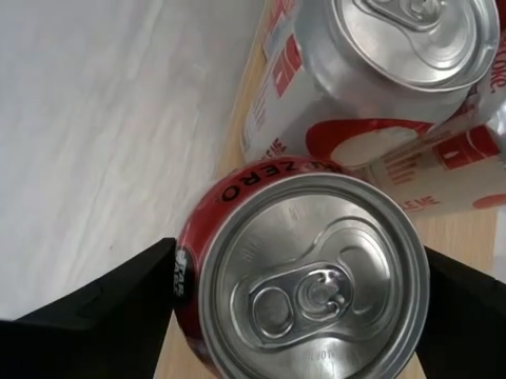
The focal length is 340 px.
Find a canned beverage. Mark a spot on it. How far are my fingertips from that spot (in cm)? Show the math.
Where the fingertips would meet: at (277, 252), depth ≈ 11.0 cm
Canned beverage: at (302, 279), depth ≈ 7.7 cm
Ahead = object depth − fingertip depth = 7.7 − 11.0 = -3.3 cm
Right of the fingertips ≈ 0.3 cm
Down from the fingertips ≈ 0.1 cm
Distance = √(ahead² + right² + down²) = √((-3.3)² + 0.3² + 0.1²) = 3.3 cm
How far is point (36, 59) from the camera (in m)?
0.242
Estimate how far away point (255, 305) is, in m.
0.076
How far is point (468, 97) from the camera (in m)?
0.119
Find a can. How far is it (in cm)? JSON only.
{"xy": [497, 159], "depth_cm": 11.7}
